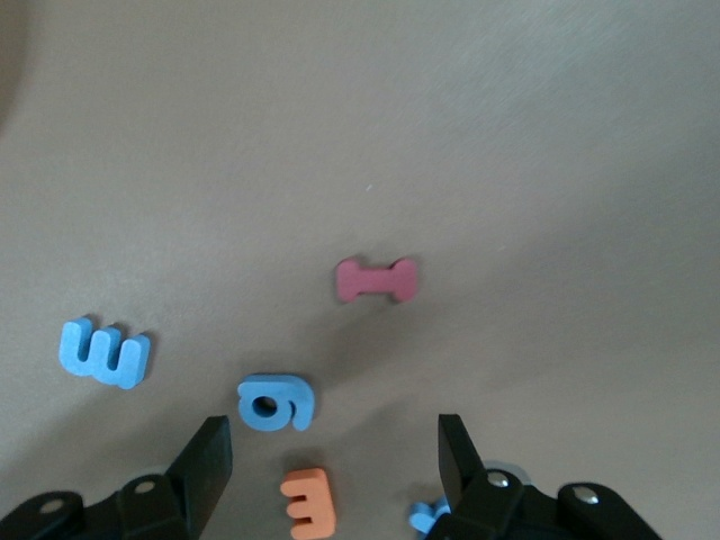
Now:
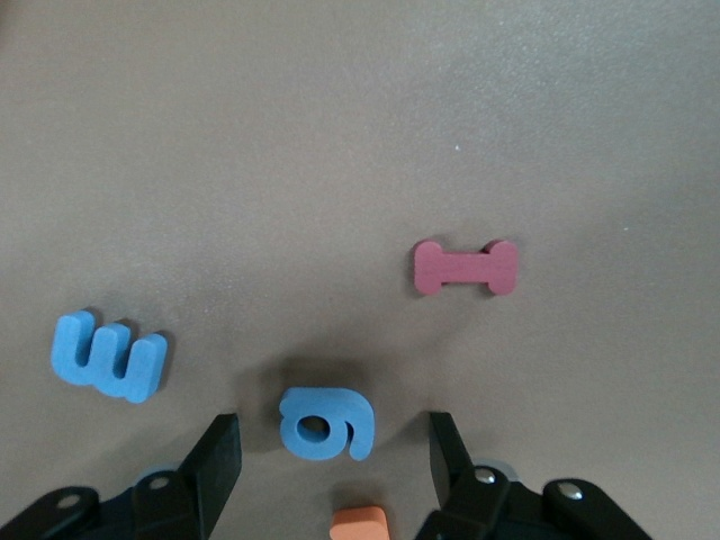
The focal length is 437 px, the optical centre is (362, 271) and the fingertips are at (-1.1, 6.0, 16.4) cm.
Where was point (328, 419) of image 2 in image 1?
[276, 399]
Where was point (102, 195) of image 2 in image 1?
[96, 227]
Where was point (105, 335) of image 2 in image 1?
[100, 337]
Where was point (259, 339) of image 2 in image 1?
[222, 337]
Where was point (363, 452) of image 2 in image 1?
[304, 424]
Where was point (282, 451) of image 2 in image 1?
[240, 424]
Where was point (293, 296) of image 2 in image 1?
[247, 303]
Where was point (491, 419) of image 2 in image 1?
[404, 394]
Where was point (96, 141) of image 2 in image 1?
[89, 185]
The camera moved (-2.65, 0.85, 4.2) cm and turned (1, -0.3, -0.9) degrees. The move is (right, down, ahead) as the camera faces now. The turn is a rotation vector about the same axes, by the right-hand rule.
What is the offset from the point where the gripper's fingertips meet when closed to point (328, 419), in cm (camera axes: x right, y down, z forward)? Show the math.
Match in image 1: (276, 399)
Lens distortion: small
With the camera's turn undone = (276, 399) rotated by (-1, 0.3, 0.9) degrees = (276, 406)
Shift in x = 276 − 328 = -52 px
Pixels from centre = 276 − 362 = -86 px
Depth = (focal length × move right − pixels from centre × move ahead) / shift = (437 × (-2.65) − (-86) × 4.2) / (-52) = (-1158.05 − (-361.2)) / (-52) = -796.85 / (-52) = 15.3 cm
Right of the camera = (x − centre x) × depth / focal length = (328 − 362) × 15.3 / 437 = -1.2 cm
Down from the camera = (y − centre y) × depth / focal length = (419 − 271) × 15.3 / 437 = 5.2 cm
From the fingertips = (right, down, depth) − fingertips = (-1.2, 5.2, 15.3) − (-1.1, 6.0, 16.4) = (-0.1, -0.8, -1.1) cm
Between the fingers? yes
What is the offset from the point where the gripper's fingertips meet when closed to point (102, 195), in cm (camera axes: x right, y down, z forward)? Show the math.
Match in image 1: (96, 227)
Lens distortion: small
With the camera's turn undone = (96, 227) rotated by (-1, 0.3, 0.9) degrees = (100, 231)
Shift in y = 231 − 195 = 36 px
Pixels from centre = 231 − 271 = -40 px
Depth = (focal length × move down − pixels from centre × move ahead) / shift = (437 × 0.85 − (-40) × 4.2) / 36 = (371.45 − (-168)) / 36 = 539.45 / 36 = 15.0 cm
Right of the camera = (x − centre x) × depth / focal length = (102 − 362) × 15.0 / 437 = -8.9 cm
Down from the camera = (y − centre y) × depth / focal length = (195 − 271) × 15.0 / 437 = -2.6 cm
From the fingertips = (right, down, depth) − fingertips = (-8.9, -2.6, 15.0) − (-1.1, 6.0, 16.4) = (-7.8, -8.6, -1.4) cm
Between the fingers? no
